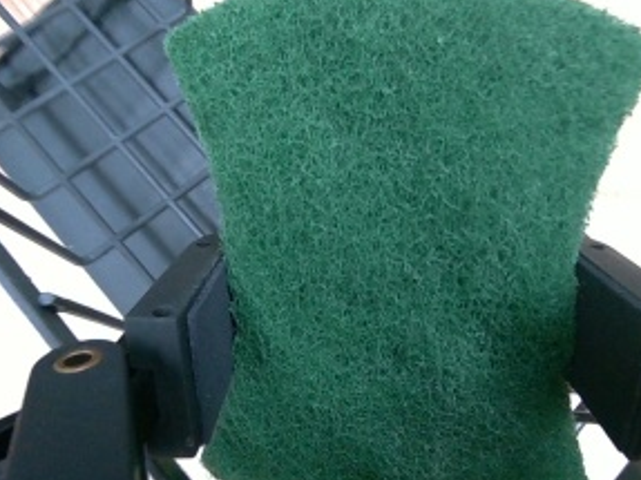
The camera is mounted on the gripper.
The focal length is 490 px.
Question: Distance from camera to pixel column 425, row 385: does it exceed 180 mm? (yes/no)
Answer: no

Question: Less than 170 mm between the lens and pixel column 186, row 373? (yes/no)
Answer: yes

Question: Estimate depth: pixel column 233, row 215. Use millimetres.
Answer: about 83 mm

